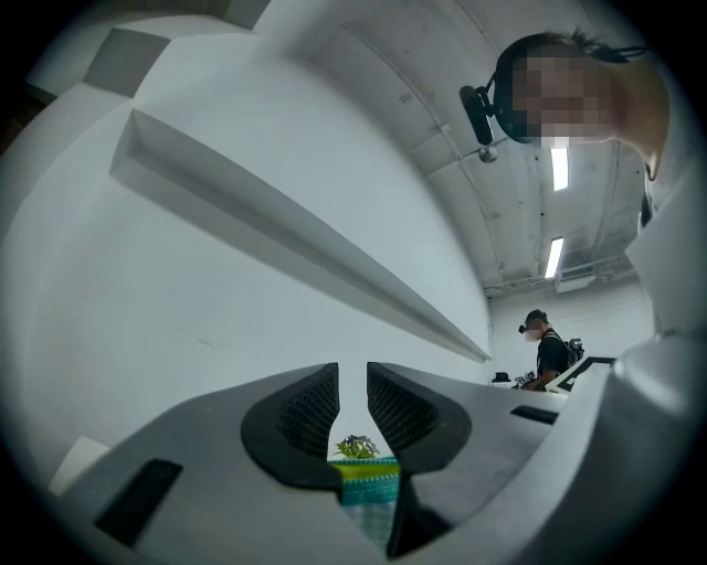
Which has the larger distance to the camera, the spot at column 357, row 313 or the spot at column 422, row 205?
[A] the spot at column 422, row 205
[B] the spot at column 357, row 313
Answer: [A] the spot at column 422, row 205
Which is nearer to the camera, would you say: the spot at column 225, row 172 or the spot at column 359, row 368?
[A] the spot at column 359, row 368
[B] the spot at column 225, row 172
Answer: [B] the spot at column 225, row 172
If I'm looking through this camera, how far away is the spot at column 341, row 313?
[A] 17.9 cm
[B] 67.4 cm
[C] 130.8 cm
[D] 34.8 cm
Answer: [B] 67.4 cm
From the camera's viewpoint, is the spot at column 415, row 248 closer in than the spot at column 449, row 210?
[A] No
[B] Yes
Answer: [B] Yes
